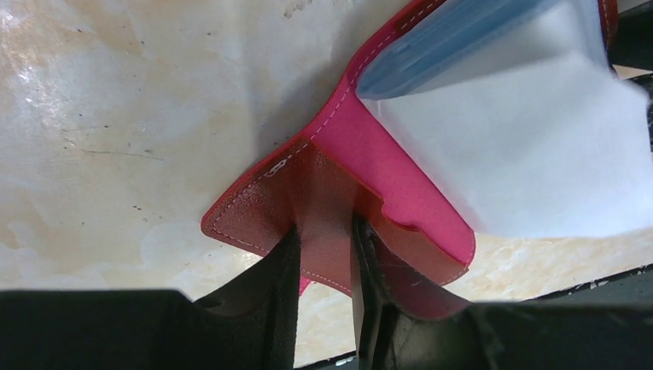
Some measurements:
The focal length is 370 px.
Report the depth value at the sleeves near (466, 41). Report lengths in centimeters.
It's roughly 9.4 centimeters from the lens.
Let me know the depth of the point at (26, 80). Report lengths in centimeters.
Roughly 9.2 centimeters.
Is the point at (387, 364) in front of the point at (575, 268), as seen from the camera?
Yes
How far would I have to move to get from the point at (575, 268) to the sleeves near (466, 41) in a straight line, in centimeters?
Straight line: 22.9 centimeters.
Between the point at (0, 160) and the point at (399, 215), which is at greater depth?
The more distant is the point at (399, 215).
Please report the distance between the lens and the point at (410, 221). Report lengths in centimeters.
Roughly 15.5 centimeters from the viewpoint.
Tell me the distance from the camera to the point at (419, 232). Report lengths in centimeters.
About 16.1 centimeters from the camera.
